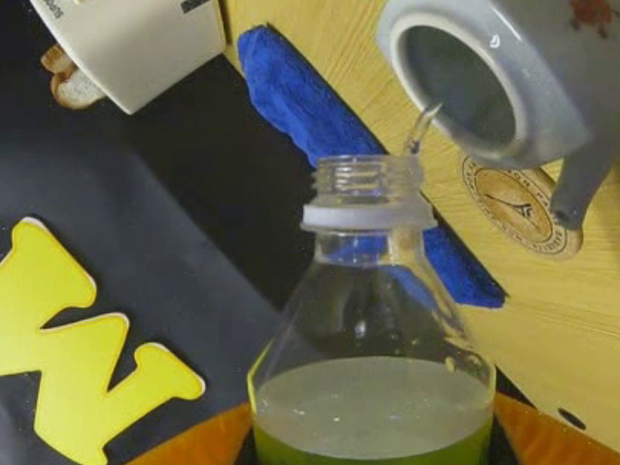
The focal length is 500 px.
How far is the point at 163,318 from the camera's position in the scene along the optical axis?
585 millimetres

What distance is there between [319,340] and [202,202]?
0.496m

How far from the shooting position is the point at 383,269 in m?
0.104

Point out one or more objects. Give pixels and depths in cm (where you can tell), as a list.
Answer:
- open white teapot (516, 45)
- water bottle (371, 436)
- blue cloth (313, 101): 41.4 cm
- round coaster (521, 204)

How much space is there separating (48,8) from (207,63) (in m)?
0.248

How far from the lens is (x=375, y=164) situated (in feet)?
0.337

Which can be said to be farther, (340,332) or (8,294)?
(8,294)

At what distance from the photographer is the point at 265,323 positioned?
0.602 meters

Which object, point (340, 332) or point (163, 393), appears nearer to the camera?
point (340, 332)

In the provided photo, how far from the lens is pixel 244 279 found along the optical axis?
1.946 feet

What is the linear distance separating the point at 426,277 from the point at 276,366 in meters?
0.041

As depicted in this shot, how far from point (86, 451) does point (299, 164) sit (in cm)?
55.6

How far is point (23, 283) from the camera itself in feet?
1.786

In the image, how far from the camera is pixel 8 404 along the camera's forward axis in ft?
1.850

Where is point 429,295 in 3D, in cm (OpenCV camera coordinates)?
(2.6, 1.6, 10.5)

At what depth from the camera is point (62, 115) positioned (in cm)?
53.2

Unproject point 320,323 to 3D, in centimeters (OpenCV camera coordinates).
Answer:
(0.2, 2.2, 10.5)

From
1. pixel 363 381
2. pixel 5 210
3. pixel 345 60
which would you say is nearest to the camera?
pixel 363 381
